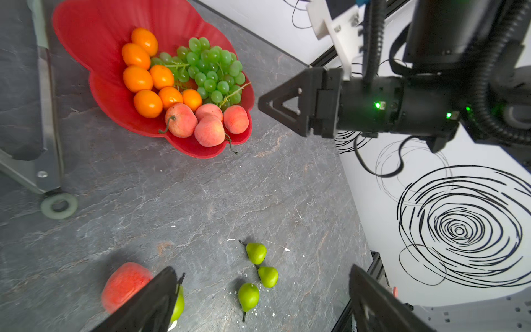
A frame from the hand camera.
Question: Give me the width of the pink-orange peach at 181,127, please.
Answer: roughly 38 mm

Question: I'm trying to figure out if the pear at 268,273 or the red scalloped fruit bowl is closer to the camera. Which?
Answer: the red scalloped fruit bowl

